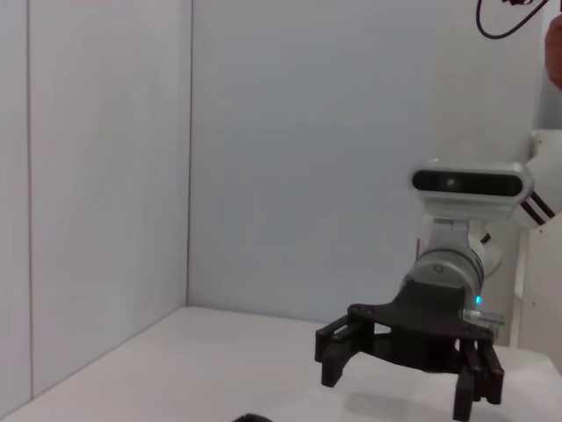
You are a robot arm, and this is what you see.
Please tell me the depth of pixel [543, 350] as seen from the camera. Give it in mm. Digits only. 1658
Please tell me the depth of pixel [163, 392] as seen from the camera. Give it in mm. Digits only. 619
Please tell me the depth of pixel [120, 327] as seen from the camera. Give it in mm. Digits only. 729
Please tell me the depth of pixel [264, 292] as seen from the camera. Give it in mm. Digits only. 890
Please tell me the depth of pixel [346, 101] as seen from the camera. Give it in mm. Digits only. 829
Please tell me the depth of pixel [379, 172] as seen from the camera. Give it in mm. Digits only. 828
